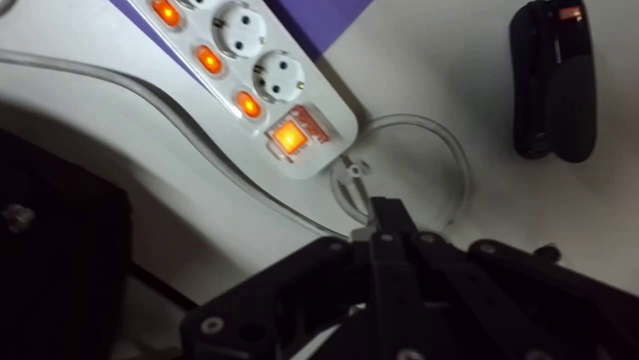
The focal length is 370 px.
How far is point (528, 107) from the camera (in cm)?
30.2
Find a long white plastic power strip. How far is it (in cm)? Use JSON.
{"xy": [237, 75], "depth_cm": 27.5}
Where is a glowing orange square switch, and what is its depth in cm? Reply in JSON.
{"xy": [289, 137], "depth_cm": 28.8}
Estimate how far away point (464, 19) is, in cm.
30.5
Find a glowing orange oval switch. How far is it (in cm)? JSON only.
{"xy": [248, 104], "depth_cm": 28.0}
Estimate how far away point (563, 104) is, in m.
0.28
